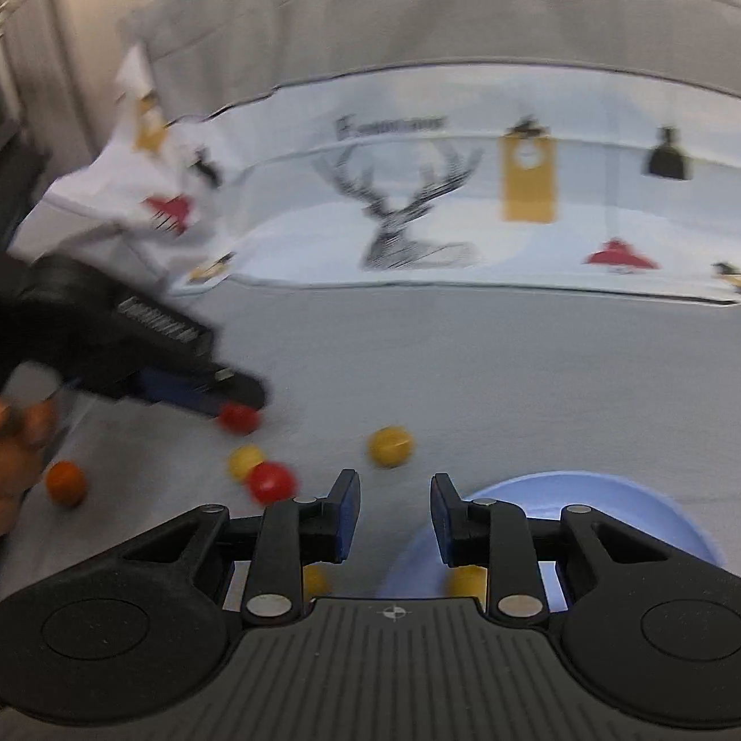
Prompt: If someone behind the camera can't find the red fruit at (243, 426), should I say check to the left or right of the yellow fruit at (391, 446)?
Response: left

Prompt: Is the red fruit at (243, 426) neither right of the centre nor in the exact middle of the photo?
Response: yes

